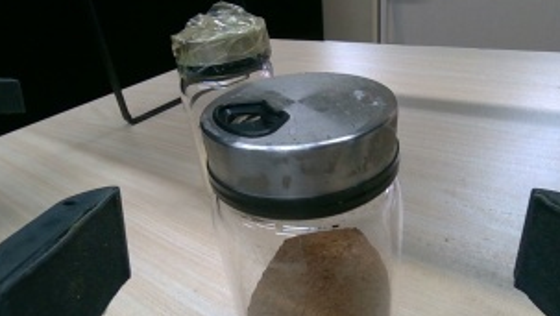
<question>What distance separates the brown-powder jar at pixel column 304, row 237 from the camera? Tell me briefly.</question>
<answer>About 4.0 inches.</answer>
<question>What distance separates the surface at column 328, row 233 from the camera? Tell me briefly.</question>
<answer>About 4.0 inches.</answer>
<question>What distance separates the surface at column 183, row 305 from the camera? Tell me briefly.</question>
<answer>About 7.6 inches.</answer>
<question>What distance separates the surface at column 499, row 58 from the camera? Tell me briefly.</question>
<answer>About 18.7 inches.</answer>
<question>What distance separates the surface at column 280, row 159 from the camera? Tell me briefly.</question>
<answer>About 3.6 inches.</answer>
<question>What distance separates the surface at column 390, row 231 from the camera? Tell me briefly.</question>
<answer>About 4.6 inches.</answer>
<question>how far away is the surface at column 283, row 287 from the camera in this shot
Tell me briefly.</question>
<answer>Approximately 4.4 inches.</answer>
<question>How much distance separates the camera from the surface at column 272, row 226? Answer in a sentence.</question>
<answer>That's 4.0 inches.</answer>
